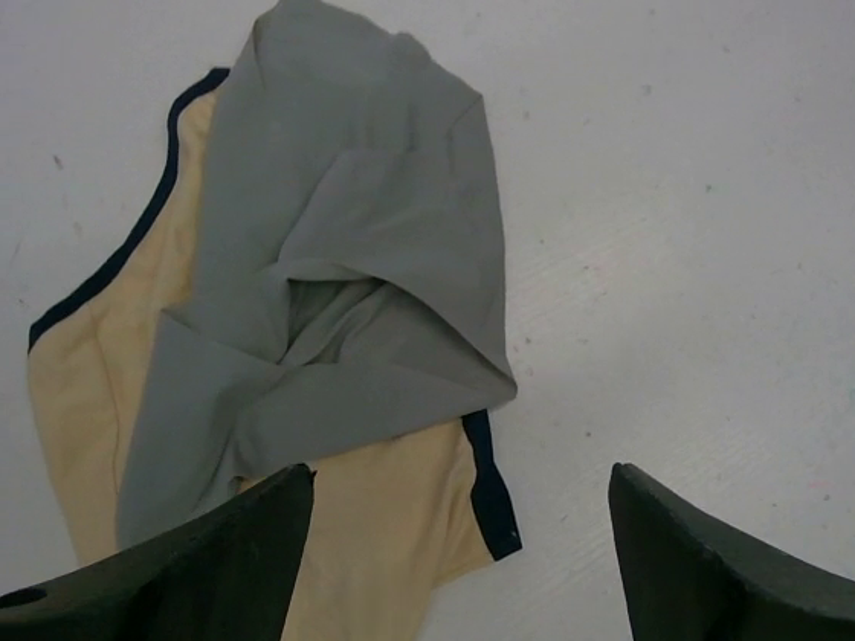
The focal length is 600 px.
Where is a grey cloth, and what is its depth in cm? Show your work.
Location: (341, 324)
Edge pixels: (196, 268), (504, 339)
Apparent size = sqrt((504 - 196)^2 + (339 - 268)^2) = 316 px
Physical size: about 14.9 cm
Distance = focal length * physical size / apparent size = 600 * 14.9 / 316 = 28.3 cm
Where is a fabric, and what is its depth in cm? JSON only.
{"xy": [412, 510], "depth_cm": 28.1}
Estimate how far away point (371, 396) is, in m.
0.284
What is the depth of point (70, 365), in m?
0.275
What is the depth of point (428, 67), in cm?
31.9
